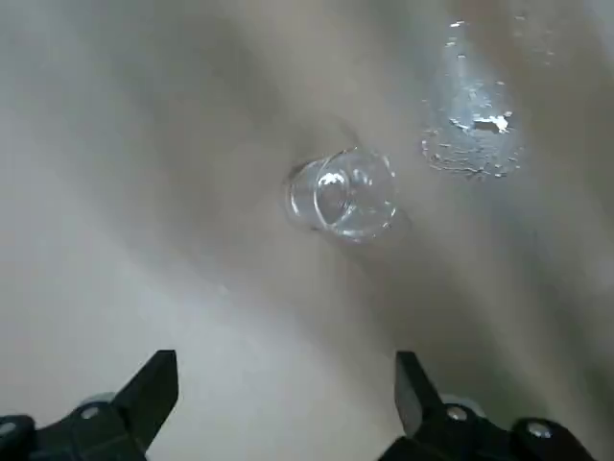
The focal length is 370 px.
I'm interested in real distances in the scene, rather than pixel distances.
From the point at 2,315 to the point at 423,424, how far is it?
472mm

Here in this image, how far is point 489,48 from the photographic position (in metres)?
0.529

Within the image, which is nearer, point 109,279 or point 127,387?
point 127,387

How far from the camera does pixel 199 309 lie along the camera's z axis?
458mm

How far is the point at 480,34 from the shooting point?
20.56 inches

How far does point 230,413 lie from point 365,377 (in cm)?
19.2

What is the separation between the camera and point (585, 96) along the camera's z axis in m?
0.587

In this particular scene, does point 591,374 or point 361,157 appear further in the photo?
point 591,374

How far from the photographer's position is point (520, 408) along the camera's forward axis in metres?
0.628

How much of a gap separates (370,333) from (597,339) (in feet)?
1.473

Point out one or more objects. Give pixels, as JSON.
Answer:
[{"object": "beaker", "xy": [342, 192]}]

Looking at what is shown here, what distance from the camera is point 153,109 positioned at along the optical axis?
0.418m

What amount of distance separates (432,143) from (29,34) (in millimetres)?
488

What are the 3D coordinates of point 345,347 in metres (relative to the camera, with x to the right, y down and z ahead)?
(0.052, 0.156, 0.521)

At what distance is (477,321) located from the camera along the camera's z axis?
582 mm

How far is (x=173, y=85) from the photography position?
42.2cm

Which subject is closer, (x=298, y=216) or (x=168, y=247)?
(x=168, y=247)

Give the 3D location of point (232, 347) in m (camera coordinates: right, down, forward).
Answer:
(-0.097, 0.142, 0.475)
